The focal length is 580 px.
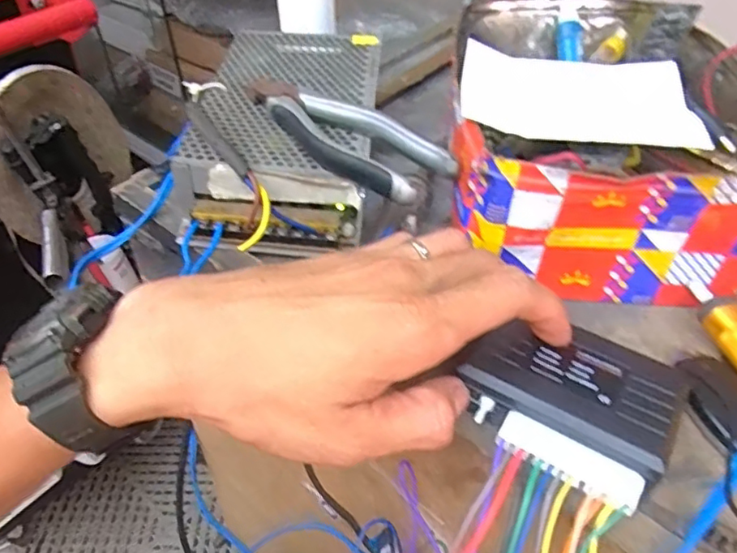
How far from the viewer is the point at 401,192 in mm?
296

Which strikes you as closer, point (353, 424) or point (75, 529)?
point (353, 424)

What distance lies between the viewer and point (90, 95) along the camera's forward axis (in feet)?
1.898

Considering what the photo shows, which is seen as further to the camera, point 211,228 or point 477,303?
point 211,228

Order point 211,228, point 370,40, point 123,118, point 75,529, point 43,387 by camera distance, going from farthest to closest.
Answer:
point 123,118 > point 75,529 > point 370,40 > point 211,228 > point 43,387

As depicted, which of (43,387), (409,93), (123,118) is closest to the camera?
(43,387)

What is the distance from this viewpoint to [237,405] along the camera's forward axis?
8.35 inches

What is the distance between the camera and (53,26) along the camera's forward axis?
469 millimetres

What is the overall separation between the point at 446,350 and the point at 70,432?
149mm

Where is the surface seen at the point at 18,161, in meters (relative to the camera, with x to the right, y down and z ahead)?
(-0.327, -0.107, 0.516)

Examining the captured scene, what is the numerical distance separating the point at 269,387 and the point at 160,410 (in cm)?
4.4

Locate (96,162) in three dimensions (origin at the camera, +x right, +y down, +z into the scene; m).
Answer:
(-0.306, -0.128, 0.628)

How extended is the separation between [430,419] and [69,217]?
44.0 cm

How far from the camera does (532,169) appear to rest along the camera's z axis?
0.276m

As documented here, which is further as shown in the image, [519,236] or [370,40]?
[370,40]

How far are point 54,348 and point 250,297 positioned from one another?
0.076 meters

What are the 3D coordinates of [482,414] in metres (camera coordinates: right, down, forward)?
(0.049, 0.060, 0.256)

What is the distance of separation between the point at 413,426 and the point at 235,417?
2.63 inches

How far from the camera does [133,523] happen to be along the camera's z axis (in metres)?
0.891

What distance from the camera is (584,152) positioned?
317 mm

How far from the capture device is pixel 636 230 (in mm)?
296

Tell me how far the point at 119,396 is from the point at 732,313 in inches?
10.90

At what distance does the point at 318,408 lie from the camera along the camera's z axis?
21.2cm
